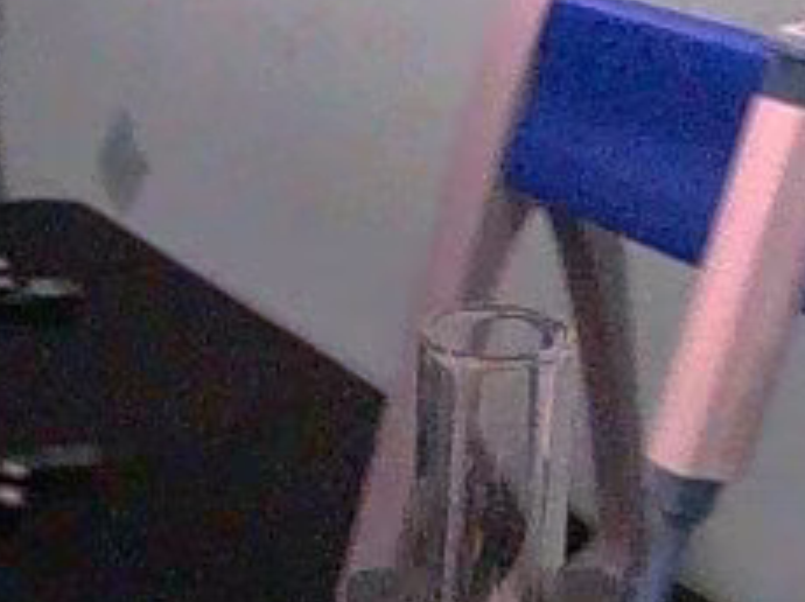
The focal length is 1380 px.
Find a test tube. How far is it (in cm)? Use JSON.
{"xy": [491, 365], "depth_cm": 13.7}
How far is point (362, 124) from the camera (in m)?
0.730
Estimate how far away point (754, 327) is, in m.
0.351
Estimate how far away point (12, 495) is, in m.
0.436
